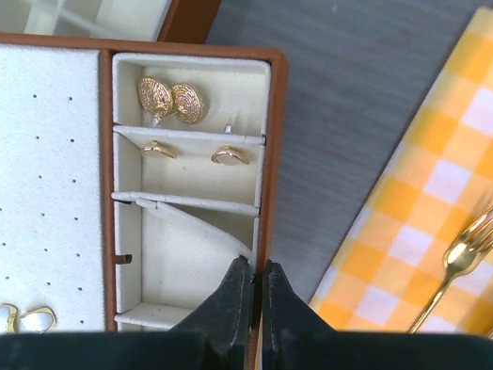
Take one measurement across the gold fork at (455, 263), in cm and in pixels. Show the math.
Actual span ≈ 2.2 cm
Endpoints: (444, 253), (467, 274)
Apparent span = sqrt((467 - 444)^2 + (274 - 253)^2) = 31 px
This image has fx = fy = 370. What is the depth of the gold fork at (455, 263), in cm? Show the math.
Distance = focal length * actual span / apparent span = 370 * 2.2 / 31 = 26.3 cm
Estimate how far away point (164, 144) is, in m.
0.136
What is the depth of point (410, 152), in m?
0.259
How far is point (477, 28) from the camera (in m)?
0.239
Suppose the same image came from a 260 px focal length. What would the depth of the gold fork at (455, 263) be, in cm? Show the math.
Distance = focal length * actual span / apparent span = 260 * 2.2 / 31 = 18.5 cm
